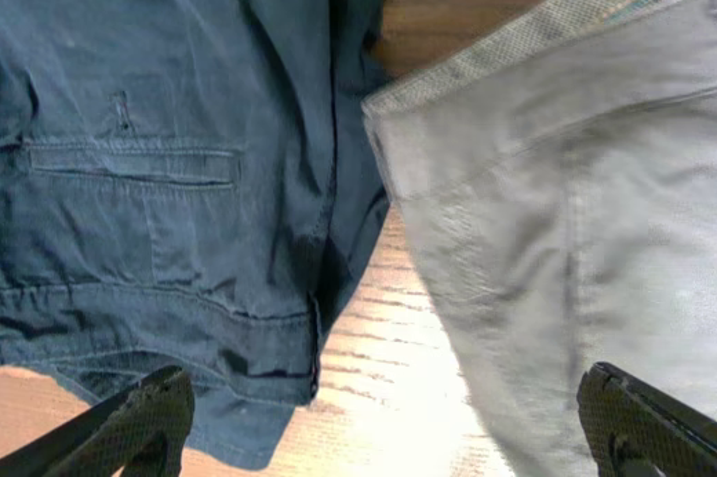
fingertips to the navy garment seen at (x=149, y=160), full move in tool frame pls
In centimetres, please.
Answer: Left: 11.0 cm, then up: 1.0 cm, then forward: 12.8 cm
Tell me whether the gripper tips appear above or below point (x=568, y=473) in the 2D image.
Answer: Above
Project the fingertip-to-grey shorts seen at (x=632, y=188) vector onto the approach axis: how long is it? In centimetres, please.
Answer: 11.1 cm
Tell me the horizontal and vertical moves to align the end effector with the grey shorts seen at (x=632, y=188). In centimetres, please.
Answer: Right: 10.7 cm, then up: 0.3 cm
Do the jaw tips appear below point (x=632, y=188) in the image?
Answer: Yes
